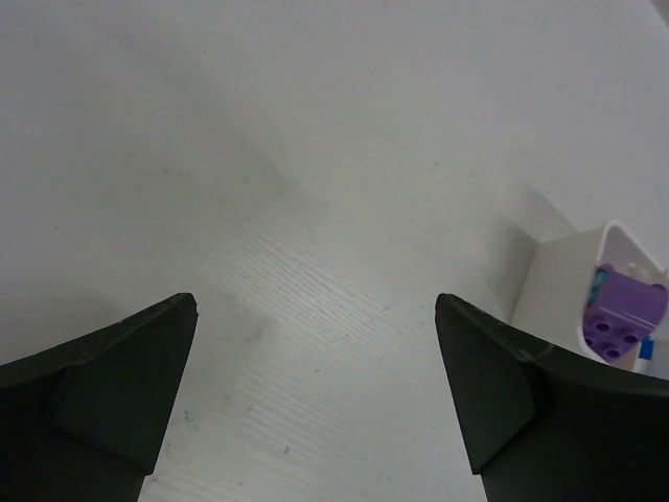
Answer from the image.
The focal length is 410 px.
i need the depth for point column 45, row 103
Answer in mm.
approx. 185 millimeters
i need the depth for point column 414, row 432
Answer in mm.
approx. 256 millimeters
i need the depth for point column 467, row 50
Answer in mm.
approx. 314 millimeters
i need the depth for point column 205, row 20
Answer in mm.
approx. 223 millimeters
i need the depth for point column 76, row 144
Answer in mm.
approx. 189 millimeters
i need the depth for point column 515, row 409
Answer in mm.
approx. 86 millimeters
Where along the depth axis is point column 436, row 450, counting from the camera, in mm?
approx. 262 millimeters
